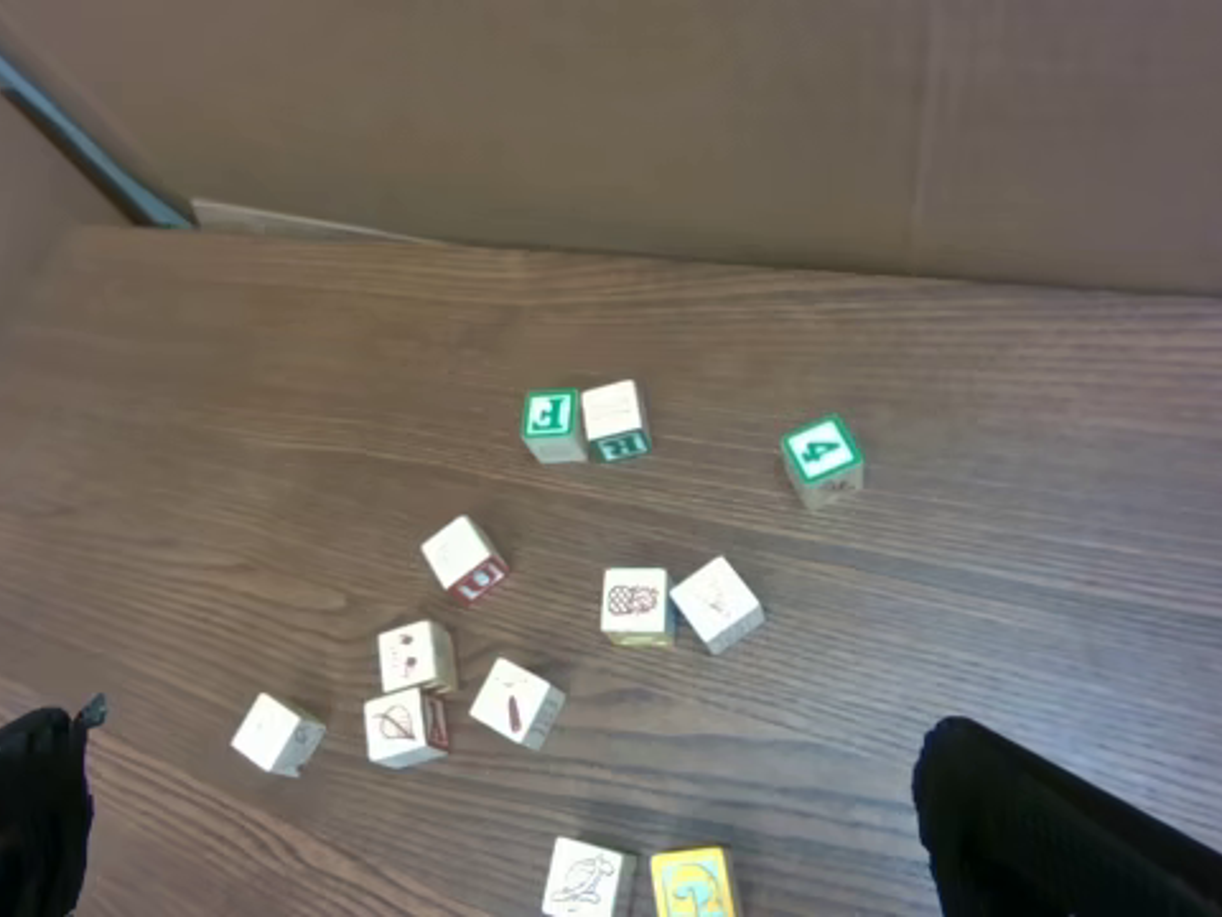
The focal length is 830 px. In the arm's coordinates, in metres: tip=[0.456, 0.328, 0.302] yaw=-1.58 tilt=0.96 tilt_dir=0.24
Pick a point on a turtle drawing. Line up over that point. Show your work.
Turtle drawing: at (589, 869)
Where the gripper would land: (759, 856)
Error right in the picture ~ -0.068 m
Error up in the picture ~ -0.006 m
Picture right, in the arm's axes = (cos(yaw), sin(yaw)) = (cos(-1.58), sin(-1.58)) = (-0.009, -1.000)
Picture up, in the arm's axes = (-sin(yaw), cos(yaw)) = (1.000, -0.009)
Move = error right * picture right + error up * picture up = -0.068 * (-0.009, -1.000) + (-0.006) * (1.000, -0.009) = (-0.005, 0.068) m
New position = tip + move = (0.456, 0.328) + (-0.005, 0.068) = (0.451, 0.396) m
Length of the move = sqrt((-0.005)**2 + 0.068**2) = 0.068 m
Lined up before moving (within 0.02 m)? 0.068 >= 0.02, so no
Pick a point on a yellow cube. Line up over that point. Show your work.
Yellow cube: at (691, 877)
Where the gripper would land: (759, 856)
Error right in the picture ~ -0.025 m
Error up in the picture ~ -0.008 m
Picture right, in the arm's axes = (cos(yaw), sin(yaw)) = (cos(-1.58), sin(-1.58)) = (-0.009, -1.000)
Picture up, in the arm's axes = (-sin(yaw), cos(yaw)) = (1.000, -0.009)
Move = error right * picture right + error up * picture up = -0.025 * (-0.009, -1.000) + (-0.008) * (1.000, -0.009) = (-0.008, 0.025) m
New position = tip + move = (0.456, 0.328) + (-0.008, 0.025) = (0.448, 0.353) m
Length of the move = sqrt((-0.008)**2 + 0.025**2) = 0.026 m
Lined up before moving (within 0.02 m)? 0.026 >= 0.02, so no
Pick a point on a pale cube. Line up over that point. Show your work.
Pale cube: at (515, 704)
Where the gripper would land: (759, 856)
Error right in the picture ~ -0.102 m
Error up in the picture ~ 0.065 m
Picture right, in the arm's axes = (cos(yaw), sin(yaw)) = (cos(-1.58), sin(-1.58)) = (-0.009, -1.000)
Picture up, in the arm's axes = (-sin(yaw), cos(yaw)) = (1.000, -0.009)
Move = error right * picture right + error up * picture up = -0.102 * (-0.009, -1.000) + 0.065 * (1.000, -0.009) = (0.066, 0.101) m
New position = tip + move = (0.456, 0.328) + (0.066, 0.101) = (0.522, 0.429) m
Length of the move = sqrt(0.066**2 + 0.101**2) = 0.121 m
Lined up before moving (within 0.02 m)? 0.121 >= 0.02, so no
